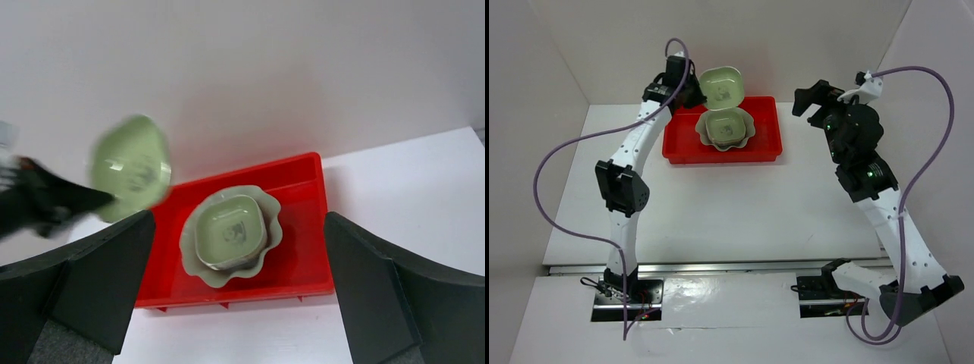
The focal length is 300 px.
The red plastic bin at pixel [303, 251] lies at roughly 22.9 inches from the camera.
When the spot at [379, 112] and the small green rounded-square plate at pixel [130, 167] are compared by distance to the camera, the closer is the small green rounded-square plate at pixel [130, 167].
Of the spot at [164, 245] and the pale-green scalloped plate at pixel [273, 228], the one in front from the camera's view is the pale-green scalloped plate at pixel [273, 228].
